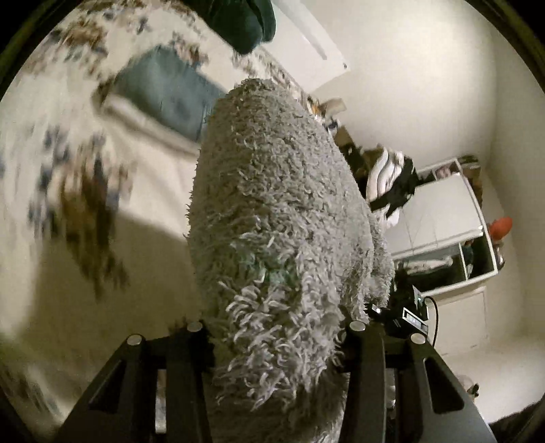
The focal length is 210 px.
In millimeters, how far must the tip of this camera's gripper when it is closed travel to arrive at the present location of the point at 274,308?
56

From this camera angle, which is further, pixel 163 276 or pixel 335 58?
pixel 335 58

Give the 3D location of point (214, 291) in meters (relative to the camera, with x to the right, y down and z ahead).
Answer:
(-0.026, 0.024, 0.080)

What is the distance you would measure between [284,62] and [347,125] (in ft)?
2.696

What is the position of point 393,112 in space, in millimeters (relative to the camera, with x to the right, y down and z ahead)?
(996, -1035, 1406)

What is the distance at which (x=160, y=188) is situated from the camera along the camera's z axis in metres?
0.191

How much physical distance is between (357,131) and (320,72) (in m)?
0.728

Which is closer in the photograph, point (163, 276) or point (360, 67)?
point (163, 276)

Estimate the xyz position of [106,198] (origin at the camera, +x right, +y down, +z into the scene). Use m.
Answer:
(-0.152, -0.030, 0.138)

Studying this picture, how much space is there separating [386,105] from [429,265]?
1.649 m

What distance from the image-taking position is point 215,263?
8.3cm

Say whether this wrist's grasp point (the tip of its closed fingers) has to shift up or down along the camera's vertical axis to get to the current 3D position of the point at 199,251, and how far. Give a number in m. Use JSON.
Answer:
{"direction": "up", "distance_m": 0.026}

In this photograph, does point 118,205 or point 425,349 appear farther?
point 118,205

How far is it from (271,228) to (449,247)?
2.440m

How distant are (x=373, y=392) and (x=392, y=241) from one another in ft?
7.883

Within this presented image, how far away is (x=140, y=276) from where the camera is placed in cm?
15.2

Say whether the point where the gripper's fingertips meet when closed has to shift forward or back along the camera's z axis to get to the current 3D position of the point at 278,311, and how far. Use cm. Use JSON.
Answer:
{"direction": "back", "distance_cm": 5.5}

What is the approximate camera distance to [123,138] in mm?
158

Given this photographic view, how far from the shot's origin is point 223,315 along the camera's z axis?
75 millimetres

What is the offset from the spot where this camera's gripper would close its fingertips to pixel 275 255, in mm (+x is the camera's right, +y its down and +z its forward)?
(-1, -26, -50)

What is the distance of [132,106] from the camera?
16.3cm

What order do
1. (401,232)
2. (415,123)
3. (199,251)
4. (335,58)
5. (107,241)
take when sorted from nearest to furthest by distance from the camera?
(199,251)
(107,241)
(335,58)
(415,123)
(401,232)

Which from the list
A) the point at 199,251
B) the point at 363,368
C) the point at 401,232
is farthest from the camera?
the point at 401,232

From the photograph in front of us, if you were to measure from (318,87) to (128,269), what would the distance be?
4.962ft

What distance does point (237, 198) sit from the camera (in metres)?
0.088

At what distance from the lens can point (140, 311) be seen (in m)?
0.142

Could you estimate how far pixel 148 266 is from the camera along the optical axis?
0.162 m
